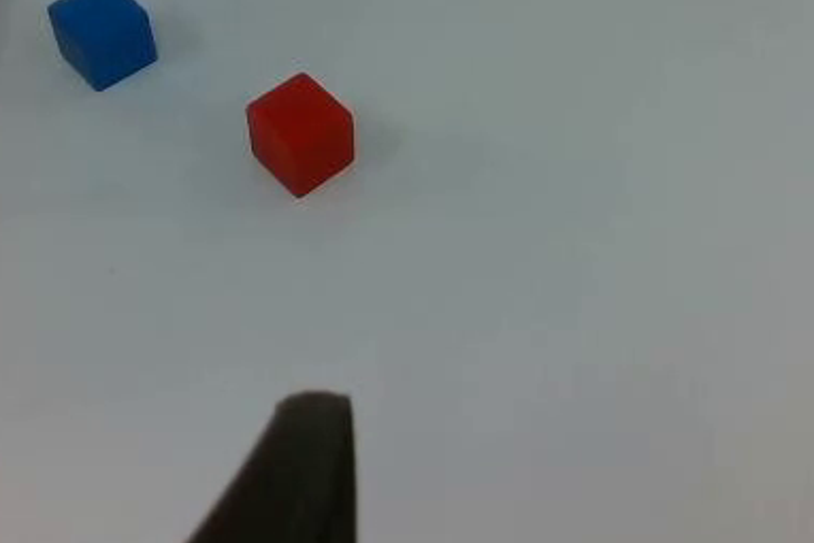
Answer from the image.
If the small blue block at (101, 26) is towed to the right on screen, is it being pulled toward the red block at (299, 124)?
yes
A scanner reads this picture one horizontal line at a time, beginning with the bottom line. Which of the red block at (299, 124) or the small blue block at (101, 26) does it reach first?
the red block
If the photo were rotated a quarter turn clockwise, would the small blue block at (101, 26) end up nearer the bottom or top?
top
